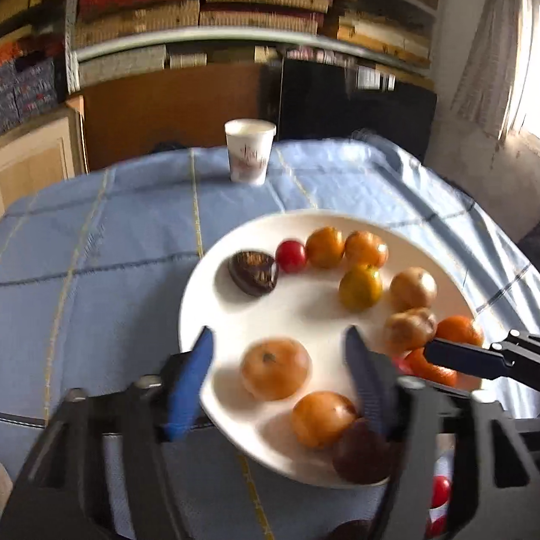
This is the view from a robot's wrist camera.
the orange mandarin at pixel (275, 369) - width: 4 cm
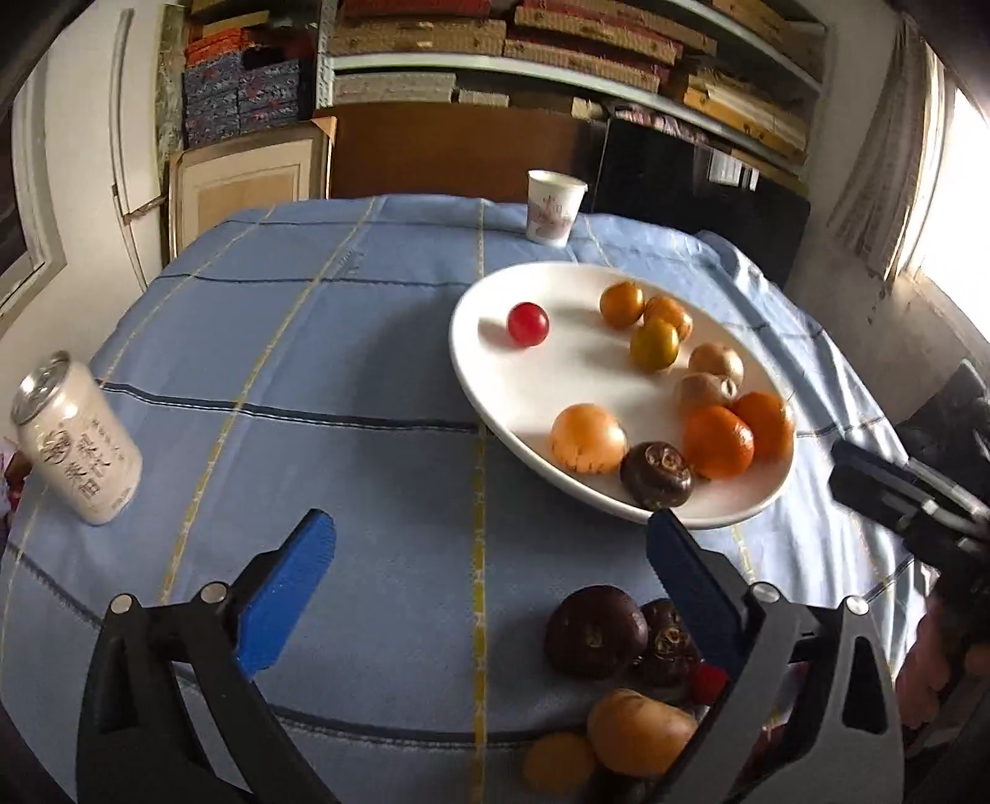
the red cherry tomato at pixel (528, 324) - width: 3 cm
